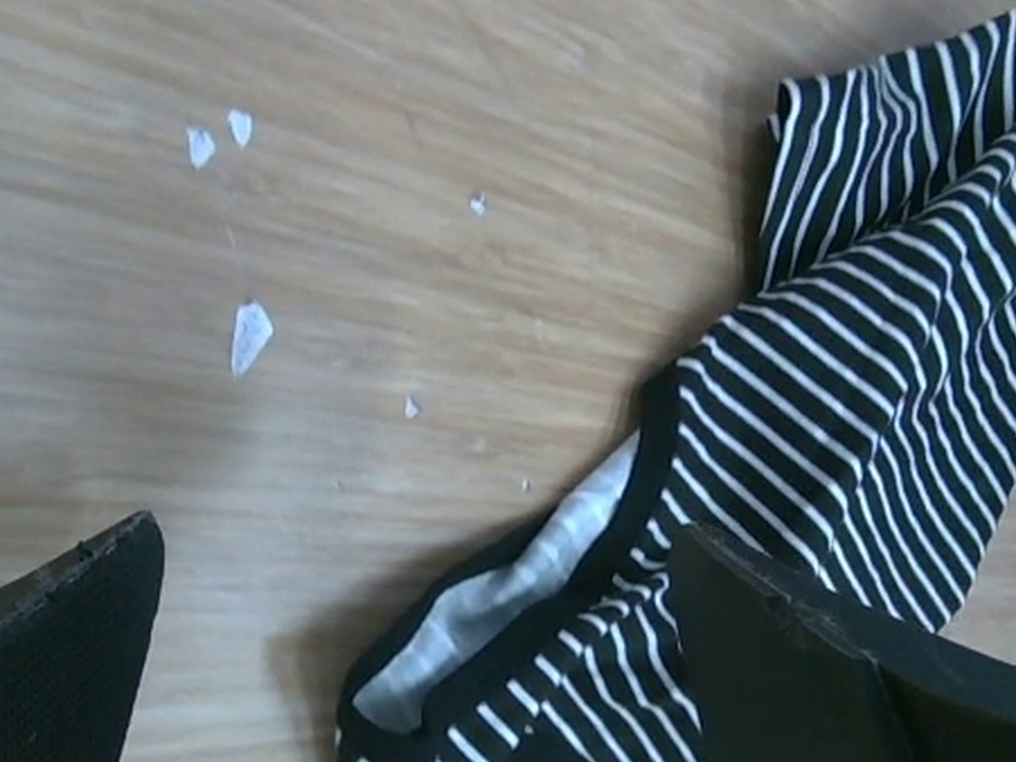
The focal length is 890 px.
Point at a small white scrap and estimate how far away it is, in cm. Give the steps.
Location: (251, 321)
Edges: (249, 367), (257, 302)
Size in the image = √((257 - 249)² + (367 - 302)²) = 65 px
Real size ≈ 1.4 cm
Depth = focal length · real size / size in the image = 890 · 1.4 / 65 = 19.2 cm
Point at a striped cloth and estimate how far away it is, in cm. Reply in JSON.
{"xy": [848, 422], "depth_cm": 26.6}
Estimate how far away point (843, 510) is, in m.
0.262
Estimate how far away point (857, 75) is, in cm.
27.9
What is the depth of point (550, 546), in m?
0.244
